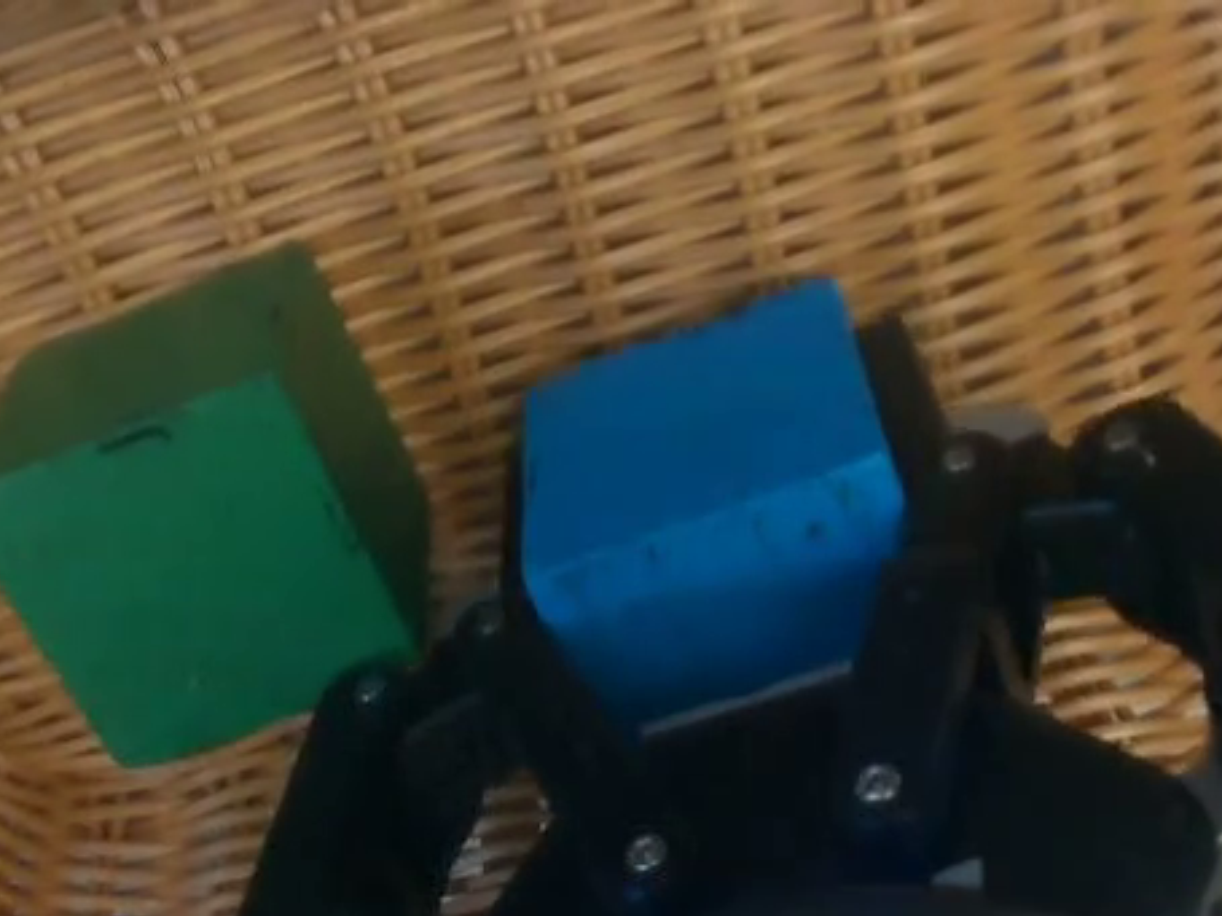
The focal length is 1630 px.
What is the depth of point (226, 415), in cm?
20.7
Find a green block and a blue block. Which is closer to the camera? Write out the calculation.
Green block: at (186, 490), depth ~ 21.3 cm
Blue block: at (777, 517), depth ~ 18.9 cm
Comparison: 18.9 < 21.3
Answer: blue block
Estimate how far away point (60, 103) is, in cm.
23.9
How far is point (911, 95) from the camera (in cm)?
23.9
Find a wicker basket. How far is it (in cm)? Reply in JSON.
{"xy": [527, 186], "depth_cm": 24.7}
